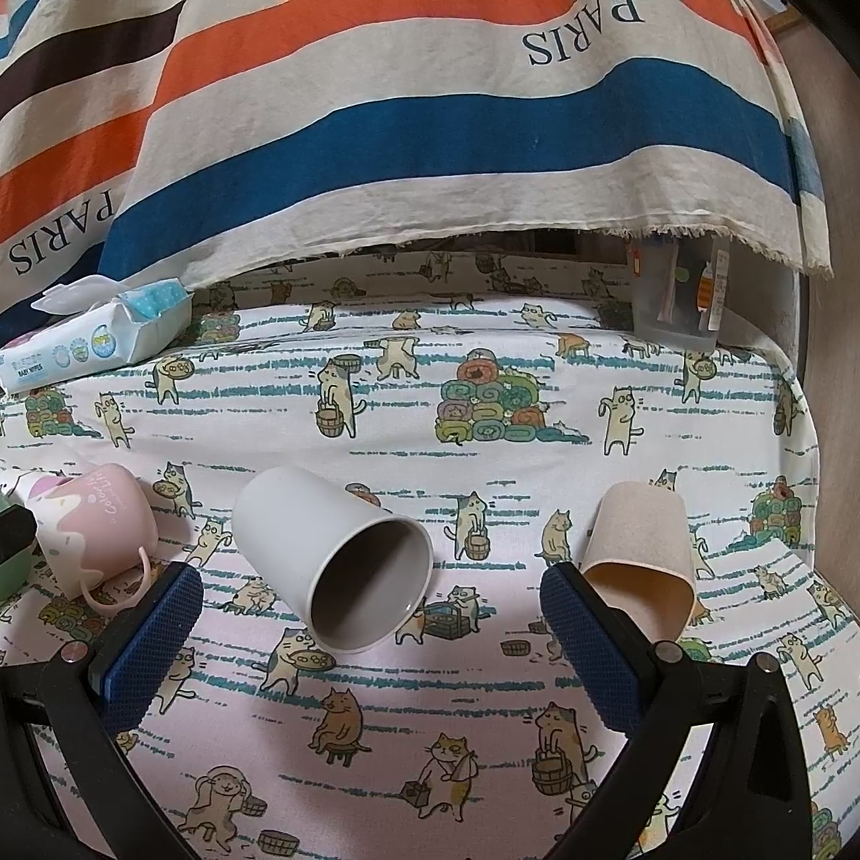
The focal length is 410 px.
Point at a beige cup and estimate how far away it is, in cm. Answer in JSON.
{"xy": [639, 556], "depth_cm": 16.2}
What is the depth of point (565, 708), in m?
0.15
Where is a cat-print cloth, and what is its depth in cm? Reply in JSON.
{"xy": [477, 395], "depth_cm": 25.6}
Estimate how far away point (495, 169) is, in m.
0.23
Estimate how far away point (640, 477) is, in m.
0.26
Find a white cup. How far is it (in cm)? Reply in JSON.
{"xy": [371, 586], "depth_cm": 24.8}
